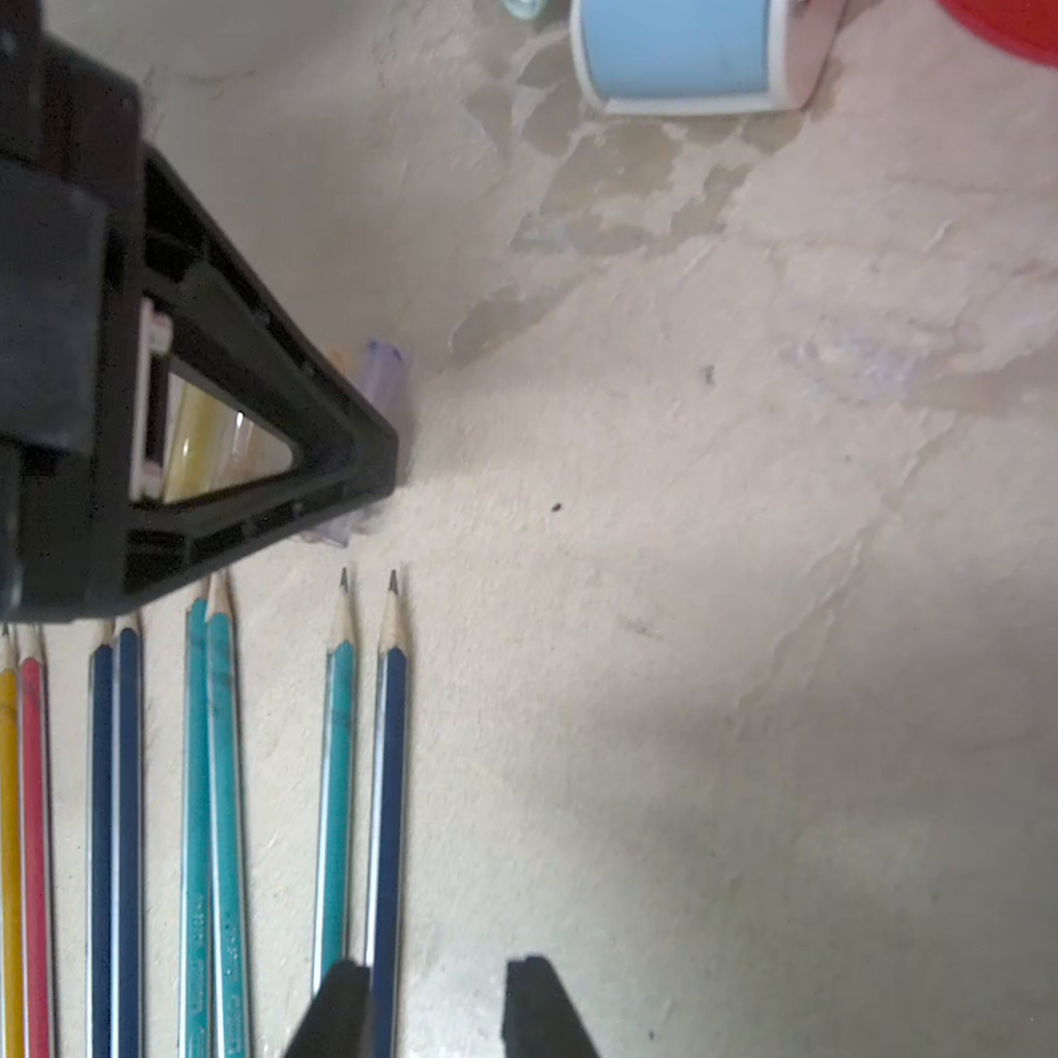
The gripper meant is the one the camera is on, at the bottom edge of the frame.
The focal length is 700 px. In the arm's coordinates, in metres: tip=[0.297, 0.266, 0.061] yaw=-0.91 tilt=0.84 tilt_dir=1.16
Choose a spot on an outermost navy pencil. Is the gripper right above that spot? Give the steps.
Outermost navy pencil: at (390, 772)
Where the gripper would land: (560, 949)
Gap right in the image ~ -0.038 m
Gap up in the image ~ 0.032 m
Image right, in the arm's axes = (cos(yaw), sin(yaw)) = (cos(-0.91), sin(-0.91)) = (0.614, -0.790)
Image up, in the arm's axes = (-sin(yaw), cos(yaw)) = (0.790, 0.614)
Move = gap right * image right + gap up * image up = -0.038 * (0.614, -0.790) + 0.032 * (0.790, 0.614) = (0.002, 0.050) m
Goal = tip + move = (0.297, 0.266) + (0.002, 0.050) = (0.299, 0.316) m
Distance to move = sqrt(0.002**2 + 0.050**2) = 0.050 m
Lined up (within 0.02 m)? 0.050 >= 0.02, so no
